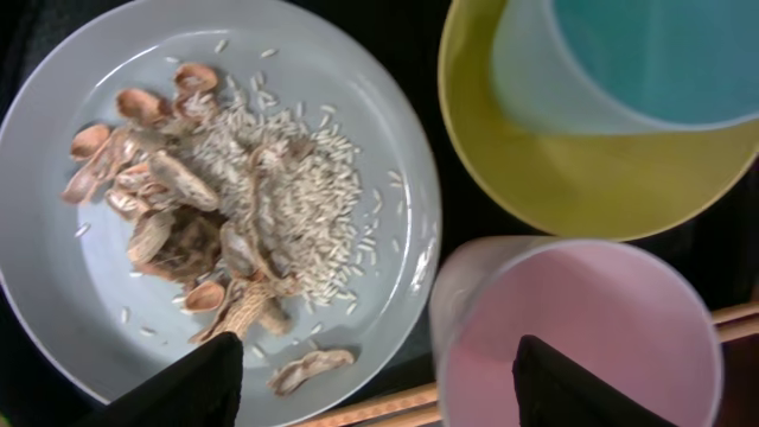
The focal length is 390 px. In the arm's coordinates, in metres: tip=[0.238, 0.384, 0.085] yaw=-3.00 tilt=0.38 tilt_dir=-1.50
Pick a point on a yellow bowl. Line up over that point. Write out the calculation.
Yellow bowl: at (557, 178)
Where the gripper would land: (371, 277)
Error right in the image: about 0.087 m
Error up in the image: about 0.047 m
Image right, in the arm's axes = (cos(yaw), sin(yaw)) = (cos(-3.00), sin(-3.00)) = (-0.990, -0.141)
Image up, in the arm's axes = (-sin(yaw), cos(yaw)) = (0.141, -0.990)
Move = error right * image right + error up * image up = 0.087 * (-0.990, -0.141) + 0.047 * (0.141, -0.990) = (-0.080, -0.059) m
New position = tip + move = (0.238, 0.384) + (-0.080, -0.059) = (0.158, 0.325) m
Length of the move = sqrt((-0.080)^2 + (-0.059)^2) = 0.099 m
Lined up before the move (within 0.02 m)? 0.099 >= 0.02, so no
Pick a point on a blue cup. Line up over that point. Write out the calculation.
Blue cup: at (640, 59)
Where the gripper would land: (371, 277)
Error right in the image: about 0.111 m
Error up in the image: about 0.096 m
Image right, in the arm's axes = (cos(yaw), sin(yaw)) = (cos(-3.00), sin(-3.00)) = (-0.990, -0.141)
Image up, in the arm's axes = (-sin(yaw), cos(yaw)) = (0.141, -0.990)
Move = error right * image right + error up * image up = 0.111 * (-0.990, -0.141) + 0.096 * (0.141, -0.990) = (-0.096, -0.111) m
New position = tip + move = (0.238, 0.384) + (-0.096, -0.111) = (0.142, 0.273) m
Length of the move = sqrt((-0.096)^2 + (-0.111)^2) = 0.147 m
Lined up before the move (within 0.02 m)? 0.147 >= 0.02, so no
